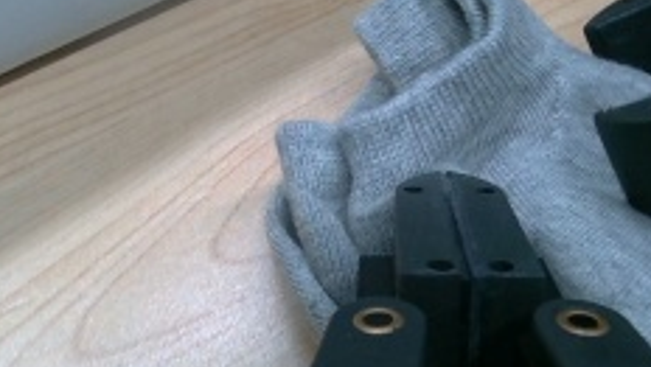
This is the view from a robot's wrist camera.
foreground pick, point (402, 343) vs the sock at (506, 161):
point (402, 343)
